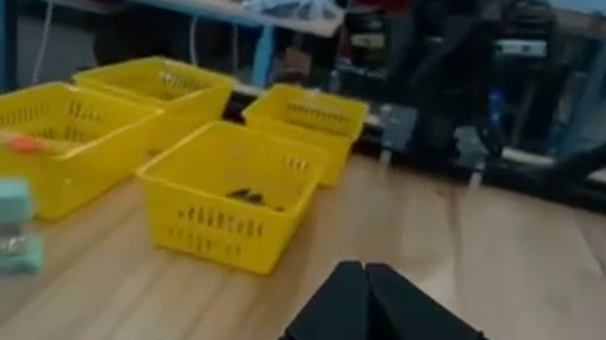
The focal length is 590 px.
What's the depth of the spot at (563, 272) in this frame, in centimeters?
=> 50.9 cm
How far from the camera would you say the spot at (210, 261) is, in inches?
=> 16.4 in
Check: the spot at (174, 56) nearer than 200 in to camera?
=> Yes
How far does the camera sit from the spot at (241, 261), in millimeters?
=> 409 mm
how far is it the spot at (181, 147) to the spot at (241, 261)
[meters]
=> 0.108 m
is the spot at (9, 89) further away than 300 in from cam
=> No
